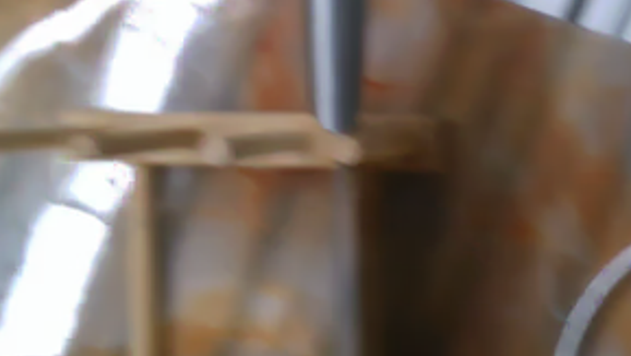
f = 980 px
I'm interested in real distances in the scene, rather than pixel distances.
Straight-line distance, point <343, 116> to point <485, 105>: 10 cm.
Between point <33, 95> and point <324, 9>, the distance is 18 cm.
In camera coordinates, point <503, 265> has a depth of 39 cm.
The actual distance between point <239, 287> and point <503, 265> is close to 11 cm.
Comparing point <343, 116> and point <483, 75>, the more distant object is point <483, 75>.
The depth of point <485, 105> minus the depth of point <324, 9> comes out to 8 cm.
The camera sees point <33, 95> at a depth of 44 cm.
The photo places point <239, 287> at a depth of 42 cm.
